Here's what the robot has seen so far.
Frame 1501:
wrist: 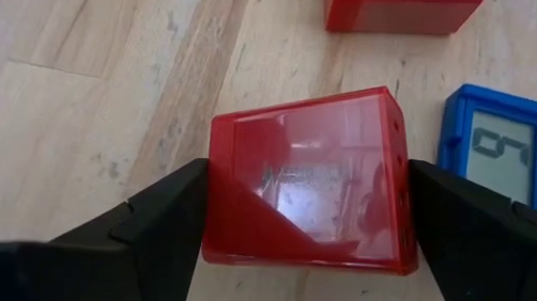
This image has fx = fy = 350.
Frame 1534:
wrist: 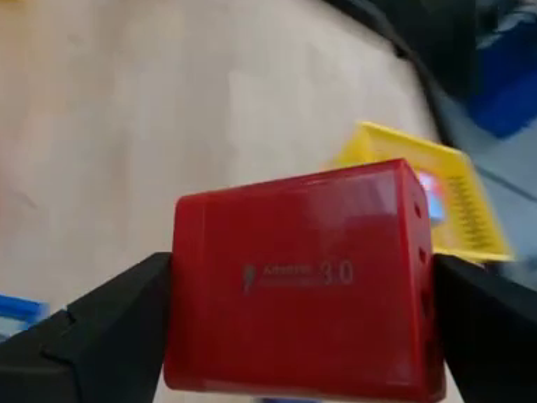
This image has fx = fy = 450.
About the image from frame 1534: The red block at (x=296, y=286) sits 2 centimetres from the gripper's fingertips.
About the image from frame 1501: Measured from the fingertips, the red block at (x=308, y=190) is 2 centimetres away.
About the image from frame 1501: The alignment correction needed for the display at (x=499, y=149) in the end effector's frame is 7 centimetres to the right and 0 centimetres up.
